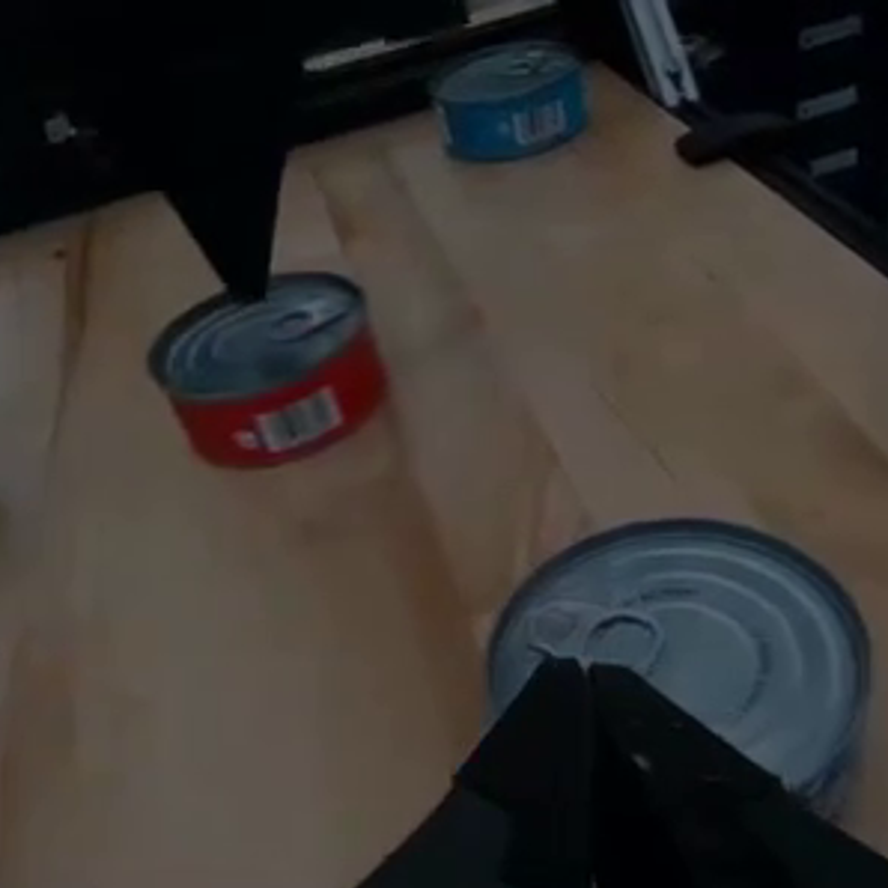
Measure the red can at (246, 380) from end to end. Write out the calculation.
Real size ≈ 7.3 cm
Edges: (175, 404), (370, 339)
Size in pixels = sqrt((370 - 175)^2 + (404 - 339)^2) = 206 px
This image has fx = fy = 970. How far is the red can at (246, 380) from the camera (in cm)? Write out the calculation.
Depth = focal length * real size / size in pixels = 970 * 7.3 / 206 = 34.4 cm
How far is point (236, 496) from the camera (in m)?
0.346
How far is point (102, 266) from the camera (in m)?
0.520
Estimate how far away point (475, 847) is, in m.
0.064
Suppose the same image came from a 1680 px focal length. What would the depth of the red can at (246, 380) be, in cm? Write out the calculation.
Depth = focal length * real size / size in pixels = 1680 * 7.3 / 206 = 59.5 cm
